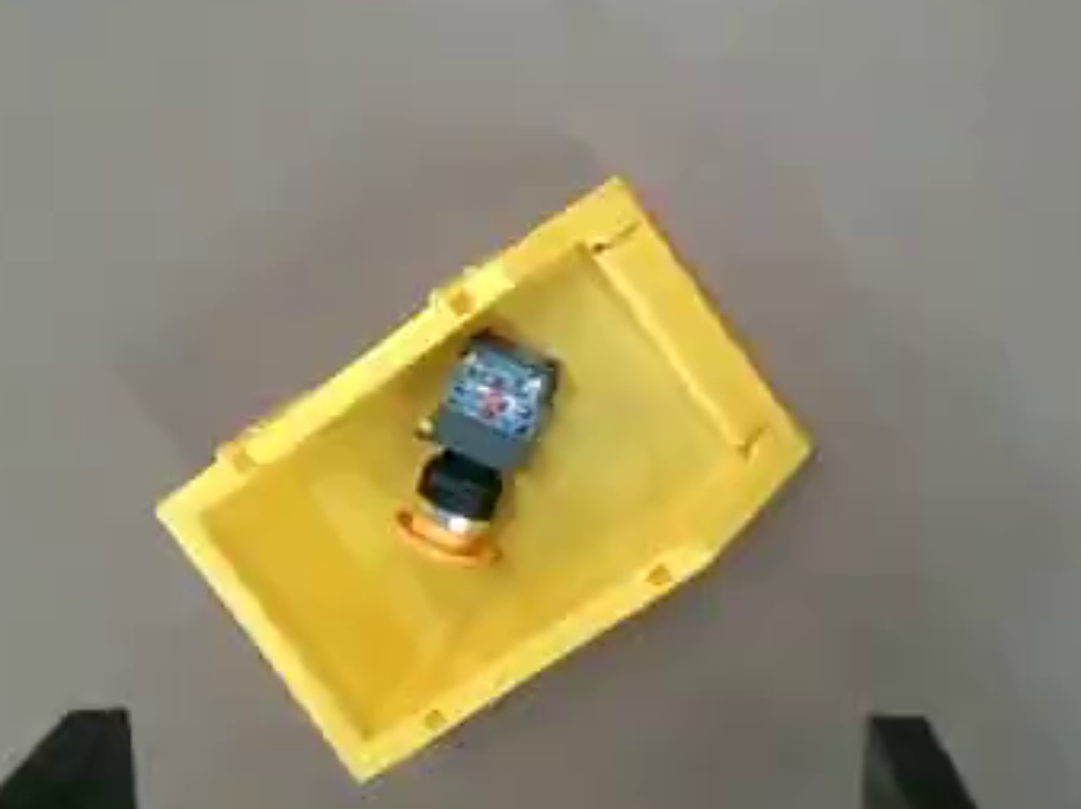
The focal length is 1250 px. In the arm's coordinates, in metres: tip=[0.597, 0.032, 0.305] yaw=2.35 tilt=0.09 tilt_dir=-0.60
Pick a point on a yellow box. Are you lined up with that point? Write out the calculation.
Yellow box: pixel (670, 442)
Spot straight below the gripper: (635, 354)
Gap right in the image ≈ 0.012 m
Gap up in the image ≈ -0.032 m
Image right, in the arm's axes = (cos(yaw), sin(yaw)) = (cos(2.35), sin(2.35)) = (-0.703, 0.711)
Image up, in the arm's axes = (-sin(yaw), cos(yaw)) = (-0.711, -0.703)
Move = gap right × image right + gap up × image up = 0.012 × (-0.703, 0.711) + (-0.032) × (-0.711, -0.703) = (0.014, 0.031) m
New position = tip + move = (0.597, 0.032) + (0.014, 0.031) = (0.611, 0.063) m
Length of the move = √(0.014² + 0.031²) = 0.034 m
Lined up (within 0.02 m)? 0.034 ≥ 0.02, so no
